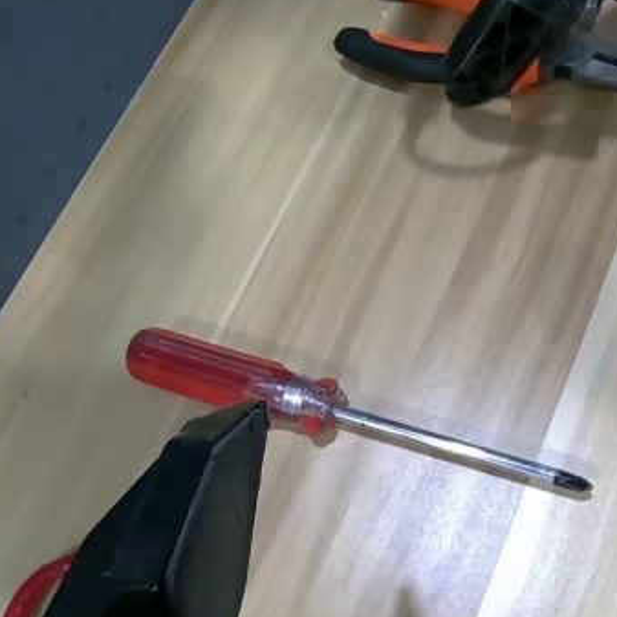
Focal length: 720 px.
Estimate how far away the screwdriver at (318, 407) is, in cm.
27.0
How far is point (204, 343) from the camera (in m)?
0.283
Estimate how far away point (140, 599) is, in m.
0.079
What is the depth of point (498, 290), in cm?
28.4
